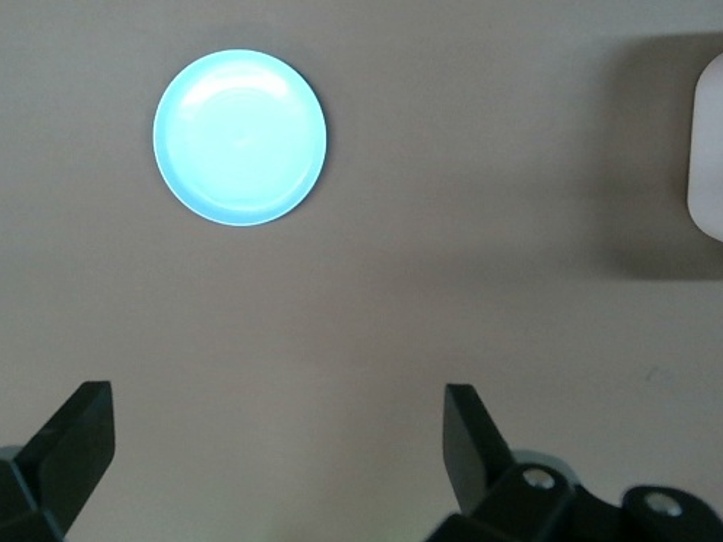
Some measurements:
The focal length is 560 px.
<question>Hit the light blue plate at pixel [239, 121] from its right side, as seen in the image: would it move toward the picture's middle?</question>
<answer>No.</answer>
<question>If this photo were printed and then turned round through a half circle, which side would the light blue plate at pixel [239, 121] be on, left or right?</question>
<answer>Right.</answer>
